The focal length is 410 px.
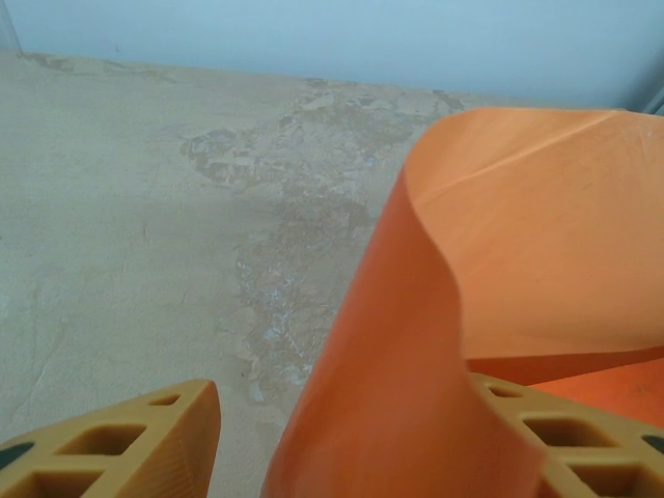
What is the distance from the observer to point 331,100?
0.463 meters

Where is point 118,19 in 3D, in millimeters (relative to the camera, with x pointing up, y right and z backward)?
(246, -227, -434)

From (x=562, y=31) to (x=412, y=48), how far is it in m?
0.229

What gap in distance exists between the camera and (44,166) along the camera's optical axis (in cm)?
31.2

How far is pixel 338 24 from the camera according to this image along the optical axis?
0.490m

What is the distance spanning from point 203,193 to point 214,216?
27 millimetres

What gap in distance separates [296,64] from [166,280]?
361mm

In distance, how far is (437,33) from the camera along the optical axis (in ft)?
1.737

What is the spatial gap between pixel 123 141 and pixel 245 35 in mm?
219

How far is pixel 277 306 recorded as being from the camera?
0.276m

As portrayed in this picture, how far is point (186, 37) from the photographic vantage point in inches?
18.24

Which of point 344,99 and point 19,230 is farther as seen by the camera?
point 344,99

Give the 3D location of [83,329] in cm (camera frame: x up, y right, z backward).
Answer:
(-4.9, -14.5, -23.8)

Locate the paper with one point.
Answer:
(498, 259)

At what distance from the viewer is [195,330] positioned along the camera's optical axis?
25.3 cm

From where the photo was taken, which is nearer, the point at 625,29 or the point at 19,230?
the point at 19,230

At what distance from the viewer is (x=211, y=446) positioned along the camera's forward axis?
0.295 feet
